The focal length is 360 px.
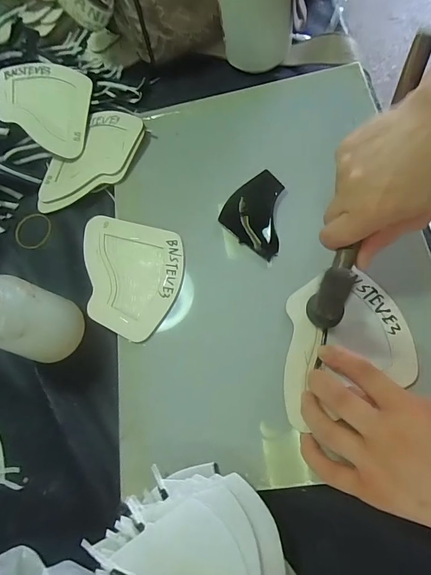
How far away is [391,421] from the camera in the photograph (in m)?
0.231

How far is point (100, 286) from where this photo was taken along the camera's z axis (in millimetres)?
351

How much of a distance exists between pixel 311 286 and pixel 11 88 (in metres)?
0.423

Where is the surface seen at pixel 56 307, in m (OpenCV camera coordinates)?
(-0.140, 0.018, 0.316)

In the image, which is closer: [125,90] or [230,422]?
[230,422]

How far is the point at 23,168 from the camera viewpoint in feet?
1.457

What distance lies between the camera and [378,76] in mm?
1307

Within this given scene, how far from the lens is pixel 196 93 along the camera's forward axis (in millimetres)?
424

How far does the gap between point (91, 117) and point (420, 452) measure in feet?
1.529

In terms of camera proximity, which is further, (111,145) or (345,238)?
(111,145)

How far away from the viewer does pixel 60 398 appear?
1.121 feet

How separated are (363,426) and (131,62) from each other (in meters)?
0.519

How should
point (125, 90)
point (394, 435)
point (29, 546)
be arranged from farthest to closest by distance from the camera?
1. point (125, 90)
2. point (29, 546)
3. point (394, 435)

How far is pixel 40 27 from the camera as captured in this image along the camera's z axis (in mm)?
489

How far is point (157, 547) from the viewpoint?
0.235 meters

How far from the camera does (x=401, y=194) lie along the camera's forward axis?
23.3 cm

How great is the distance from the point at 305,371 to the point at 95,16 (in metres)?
0.440

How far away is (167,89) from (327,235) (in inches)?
12.06

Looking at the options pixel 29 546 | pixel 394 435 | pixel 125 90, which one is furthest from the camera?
pixel 125 90

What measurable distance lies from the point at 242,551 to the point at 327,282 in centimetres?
18.8

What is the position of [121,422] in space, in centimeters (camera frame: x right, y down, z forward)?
(-8.2, 11.7, 31.1)

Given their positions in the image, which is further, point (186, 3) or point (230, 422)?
point (186, 3)

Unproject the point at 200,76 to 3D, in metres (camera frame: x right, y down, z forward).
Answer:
(-0.019, -0.269, 0.455)
